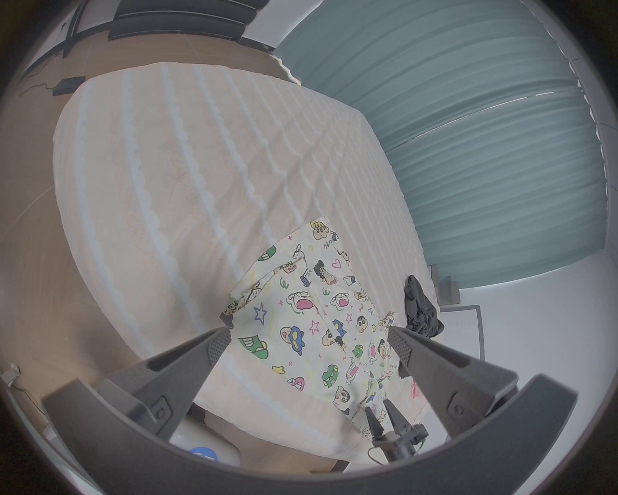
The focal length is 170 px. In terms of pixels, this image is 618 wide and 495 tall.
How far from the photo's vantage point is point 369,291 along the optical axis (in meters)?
0.46

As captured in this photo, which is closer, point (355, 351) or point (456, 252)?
point (355, 351)

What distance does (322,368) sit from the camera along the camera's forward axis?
0.26 metres

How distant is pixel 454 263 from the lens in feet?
4.71

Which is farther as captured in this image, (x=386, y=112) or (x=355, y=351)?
(x=386, y=112)

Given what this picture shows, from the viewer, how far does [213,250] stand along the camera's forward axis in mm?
196

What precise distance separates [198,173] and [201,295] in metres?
0.16

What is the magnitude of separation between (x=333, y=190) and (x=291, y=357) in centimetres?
39.2

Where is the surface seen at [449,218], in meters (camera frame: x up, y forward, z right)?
(0.266, 1.237, 1.288)

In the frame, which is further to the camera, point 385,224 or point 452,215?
point 452,215

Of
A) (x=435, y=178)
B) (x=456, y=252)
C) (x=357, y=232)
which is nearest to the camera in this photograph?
(x=357, y=232)

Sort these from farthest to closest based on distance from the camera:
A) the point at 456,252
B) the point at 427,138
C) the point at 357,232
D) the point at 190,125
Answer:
the point at 456,252
the point at 427,138
the point at 357,232
the point at 190,125

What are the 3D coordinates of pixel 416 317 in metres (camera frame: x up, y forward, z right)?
(-0.311, 0.632, 0.484)

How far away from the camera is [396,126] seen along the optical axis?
43.31 inches

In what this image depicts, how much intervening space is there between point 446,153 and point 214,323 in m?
1.70

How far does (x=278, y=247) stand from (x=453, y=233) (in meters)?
1.75

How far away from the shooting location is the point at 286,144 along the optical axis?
0.34 metres

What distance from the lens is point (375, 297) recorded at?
1.557 ft

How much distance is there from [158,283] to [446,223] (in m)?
1.86

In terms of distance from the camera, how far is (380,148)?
101.7 centimetres

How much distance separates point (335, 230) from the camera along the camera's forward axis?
0.40 meters

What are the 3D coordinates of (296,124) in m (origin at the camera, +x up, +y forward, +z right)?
(0.333, 0.390, -0.031)

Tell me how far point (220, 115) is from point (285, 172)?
16.8 centimetres
